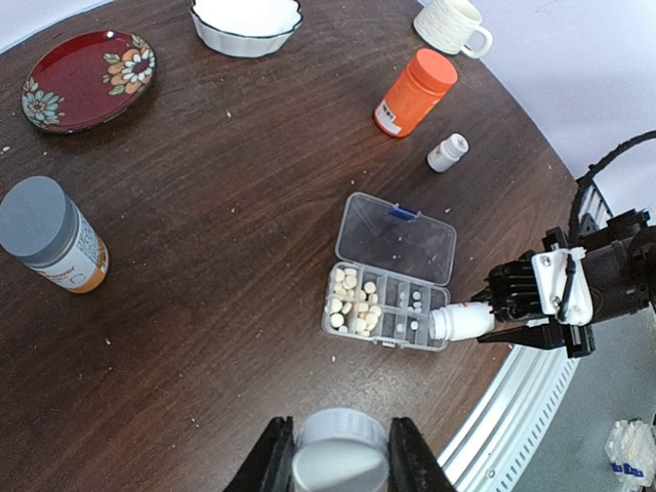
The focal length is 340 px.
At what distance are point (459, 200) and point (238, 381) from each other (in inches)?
12.96

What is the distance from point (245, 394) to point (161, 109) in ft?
0.957

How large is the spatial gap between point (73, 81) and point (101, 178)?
139 millimetres

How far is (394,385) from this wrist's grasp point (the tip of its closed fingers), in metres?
0.234

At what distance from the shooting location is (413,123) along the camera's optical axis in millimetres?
381

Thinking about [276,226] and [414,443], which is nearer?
[414,443]

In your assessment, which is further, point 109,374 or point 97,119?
point 97,119

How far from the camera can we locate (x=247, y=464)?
0.066 meters

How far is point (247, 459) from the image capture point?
0.069m

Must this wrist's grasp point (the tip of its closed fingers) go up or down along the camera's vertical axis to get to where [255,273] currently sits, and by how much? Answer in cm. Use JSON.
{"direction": "up", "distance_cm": 3.8}

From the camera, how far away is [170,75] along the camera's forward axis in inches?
12.67

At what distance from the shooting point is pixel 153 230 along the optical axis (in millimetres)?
273

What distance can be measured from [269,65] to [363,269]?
10.77 inches

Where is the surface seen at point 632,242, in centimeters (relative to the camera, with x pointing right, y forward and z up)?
(21.5, 18.8, 1.0)

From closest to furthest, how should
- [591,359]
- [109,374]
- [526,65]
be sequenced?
[109,374]
[591,359]
[526,65]

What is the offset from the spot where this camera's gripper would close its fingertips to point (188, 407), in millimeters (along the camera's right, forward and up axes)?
(-122, 149, -69)

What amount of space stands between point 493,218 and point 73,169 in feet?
1.621

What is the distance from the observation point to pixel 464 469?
0.307 metres

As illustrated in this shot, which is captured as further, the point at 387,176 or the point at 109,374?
the point at 387,176

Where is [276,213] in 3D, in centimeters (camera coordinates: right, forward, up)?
(-5.8, 32.0, 4.0)

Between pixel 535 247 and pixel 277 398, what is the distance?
1.331ft

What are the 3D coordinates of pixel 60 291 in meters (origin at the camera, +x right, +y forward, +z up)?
(-0.234, 0.227, -0.030)

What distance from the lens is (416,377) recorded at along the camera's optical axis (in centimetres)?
32.1

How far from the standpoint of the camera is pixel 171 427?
232 millimetres

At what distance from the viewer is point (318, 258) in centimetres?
32.2

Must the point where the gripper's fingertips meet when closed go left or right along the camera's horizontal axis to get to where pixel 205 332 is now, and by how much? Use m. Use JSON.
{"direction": "left", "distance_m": 0.110}

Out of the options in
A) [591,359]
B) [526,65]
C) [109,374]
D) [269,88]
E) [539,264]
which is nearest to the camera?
[539,264]
